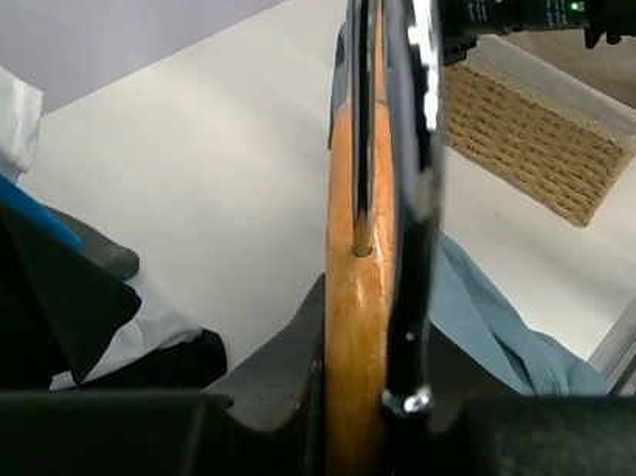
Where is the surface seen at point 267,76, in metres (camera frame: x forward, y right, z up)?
(0.881, -0.072, 0.235)

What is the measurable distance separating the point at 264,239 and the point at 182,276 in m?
0.100

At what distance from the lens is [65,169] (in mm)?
763

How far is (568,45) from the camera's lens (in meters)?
0.842

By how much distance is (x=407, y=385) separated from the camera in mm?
84

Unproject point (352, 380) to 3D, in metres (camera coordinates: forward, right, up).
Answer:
(0.090, 0.005, -0.021)

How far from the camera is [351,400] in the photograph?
0.089 m

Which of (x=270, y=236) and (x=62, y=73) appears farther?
(x=62, y=73)

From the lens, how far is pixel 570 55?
33.37 inches

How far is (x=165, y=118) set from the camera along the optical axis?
0.821 m

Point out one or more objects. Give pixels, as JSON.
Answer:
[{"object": "metal hook", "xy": [394, 67]}]

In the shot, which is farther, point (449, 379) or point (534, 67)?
point (534, 67)

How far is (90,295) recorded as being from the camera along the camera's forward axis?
374mm

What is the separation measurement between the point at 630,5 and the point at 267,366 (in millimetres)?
396

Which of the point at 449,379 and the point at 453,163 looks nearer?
the point at 449,379

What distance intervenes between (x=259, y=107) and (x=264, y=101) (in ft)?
0.049

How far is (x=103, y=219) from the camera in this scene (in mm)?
719

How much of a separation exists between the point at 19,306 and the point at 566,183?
59.8 cm
